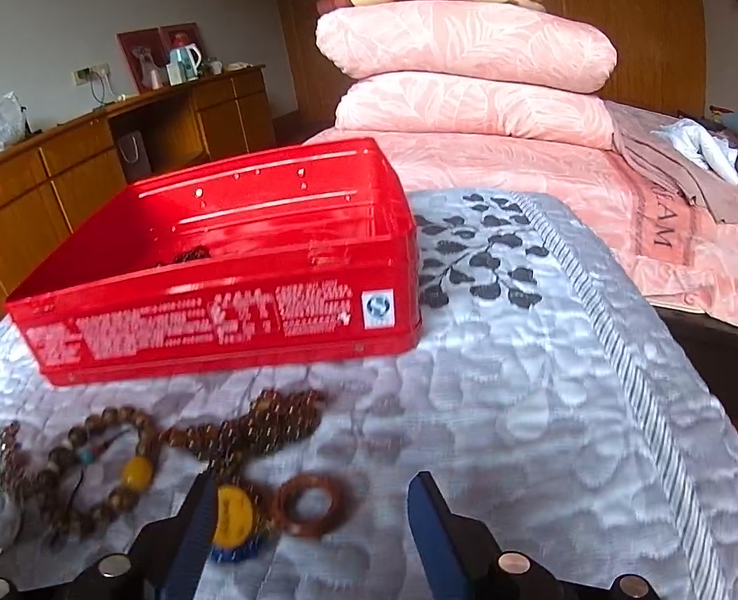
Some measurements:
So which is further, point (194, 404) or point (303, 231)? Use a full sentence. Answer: Seen from the camera, of point (194, 404) and point (303, 231) the further one is point (303, 231).
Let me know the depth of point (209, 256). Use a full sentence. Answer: In camera coordinates, point (209, 256) has a depth of 13.7 inches.
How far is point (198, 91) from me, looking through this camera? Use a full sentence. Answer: The camera is separated from point (198, 91) by 82.0 inches.
